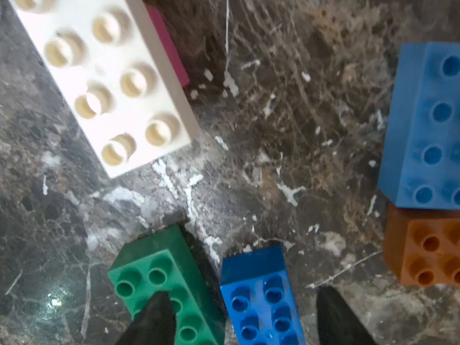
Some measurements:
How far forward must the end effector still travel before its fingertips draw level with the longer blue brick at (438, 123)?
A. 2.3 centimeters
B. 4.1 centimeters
B. 4.1 centimeters
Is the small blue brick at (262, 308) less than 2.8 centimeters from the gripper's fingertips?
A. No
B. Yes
A. No
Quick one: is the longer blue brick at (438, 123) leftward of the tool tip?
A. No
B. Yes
A. No
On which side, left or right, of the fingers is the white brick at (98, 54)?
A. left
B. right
A. left
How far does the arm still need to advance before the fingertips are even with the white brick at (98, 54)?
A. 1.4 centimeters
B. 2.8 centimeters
B. 2.8 centimeters
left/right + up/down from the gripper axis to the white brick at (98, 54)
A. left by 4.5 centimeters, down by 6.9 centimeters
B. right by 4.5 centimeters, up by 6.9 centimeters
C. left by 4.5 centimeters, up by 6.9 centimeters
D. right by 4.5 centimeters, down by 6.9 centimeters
C. left by 4.5 centimeters, up by 6.9 centimeters
